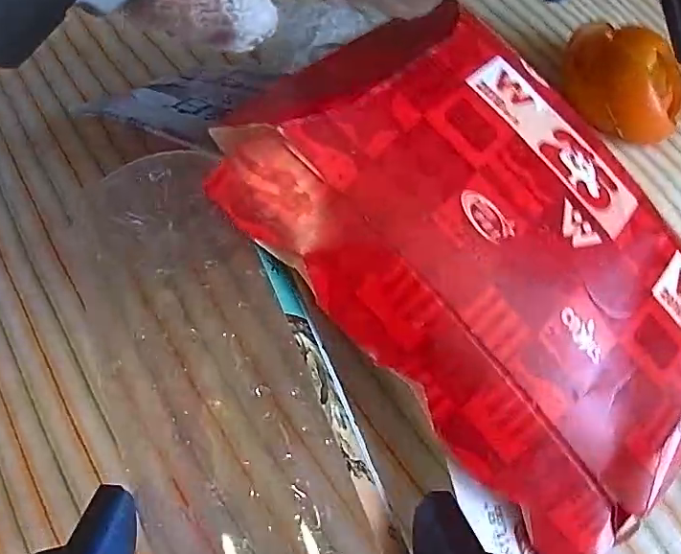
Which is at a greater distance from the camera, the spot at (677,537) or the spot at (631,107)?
the spot at (631,107)
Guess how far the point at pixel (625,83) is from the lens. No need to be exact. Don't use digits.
one hundred ninety-two millimetres
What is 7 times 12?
It's 84.
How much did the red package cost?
The photo doesn't show what it cost, so I can't tell.
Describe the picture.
A crumpled red package with white markings lies on a striped surface beside a clear plastic item, with a round orange object at the upper right and dark gripper tips at the edges.
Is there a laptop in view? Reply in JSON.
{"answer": "no"}
